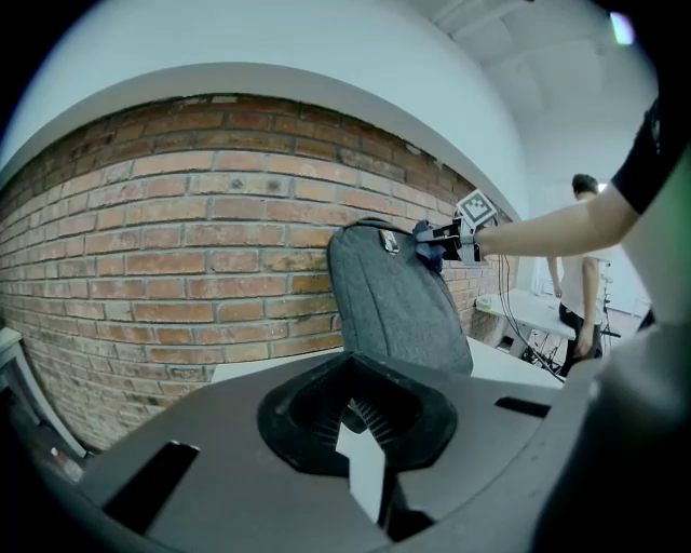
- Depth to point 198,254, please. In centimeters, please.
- 27.7 cm.
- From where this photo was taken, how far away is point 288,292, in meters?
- 0.380 m.
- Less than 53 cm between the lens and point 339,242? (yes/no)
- Yes.
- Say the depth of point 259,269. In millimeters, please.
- 343 mm.
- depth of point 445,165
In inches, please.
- 22.3 in.
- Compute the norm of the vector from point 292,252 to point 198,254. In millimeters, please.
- 214 mm.
